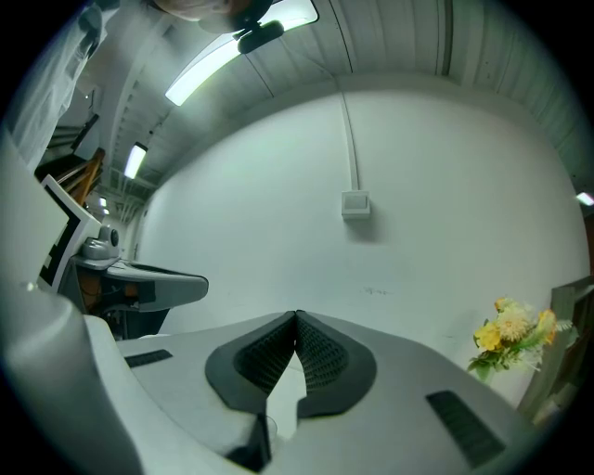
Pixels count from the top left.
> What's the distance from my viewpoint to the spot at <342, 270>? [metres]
0.419m
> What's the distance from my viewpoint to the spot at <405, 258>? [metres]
0.357m
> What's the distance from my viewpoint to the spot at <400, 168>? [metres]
0.418m
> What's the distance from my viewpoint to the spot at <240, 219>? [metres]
0.644m
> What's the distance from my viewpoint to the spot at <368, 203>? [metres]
0.396m
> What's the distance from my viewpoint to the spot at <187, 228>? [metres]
0.853m
